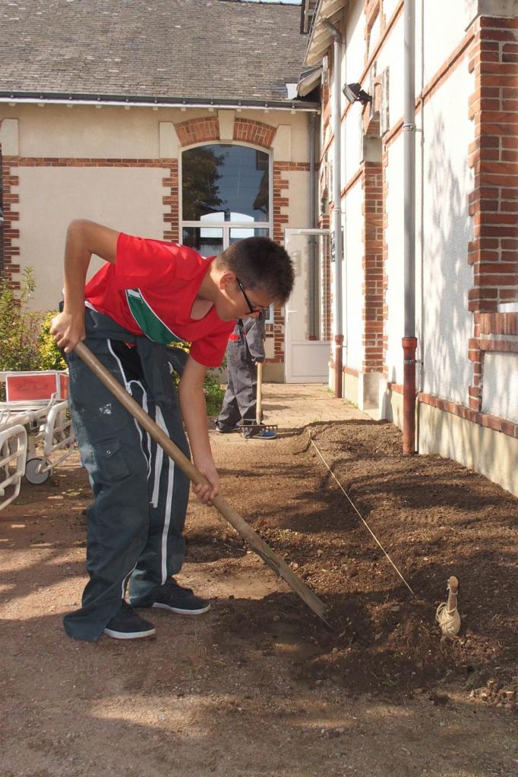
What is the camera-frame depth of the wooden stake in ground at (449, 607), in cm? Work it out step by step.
Edge pixels: (450, 576), (453, 638)
True span across the line of sight: about 25.2 cm
Apparent span = sqrt((453 - 450)^2 + (638 - 576)^2) = 62 px
Focal length: about 740 px
Distance from the camera = focal length * true span / apparent span = 740 * 25.2 / 62 = 300.8 cm
